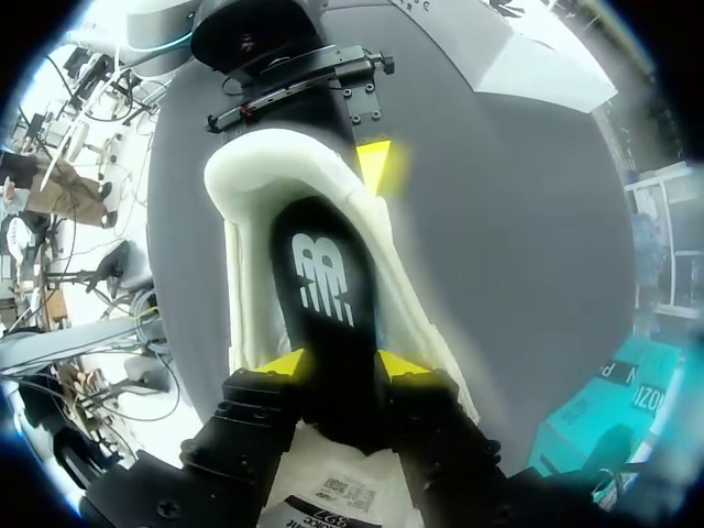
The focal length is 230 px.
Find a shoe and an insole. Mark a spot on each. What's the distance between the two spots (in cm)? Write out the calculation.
Shoe: at (309, 242), depth ~ 12.8 cm
Insole: at (323, 277), depth ~ 13.5 cm
Offset across the image ~ 2.1 cm
Depth offset = 13.5 - 12.8 = 0.7 cm
Straight-line distance = sqrt(offset across the image**2 + depth offset**2) = sqrt(2.1**2 + 0.7**2) = 2.2 cm
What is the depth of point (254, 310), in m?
0.11
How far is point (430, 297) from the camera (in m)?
0.17
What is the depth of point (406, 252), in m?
0.17
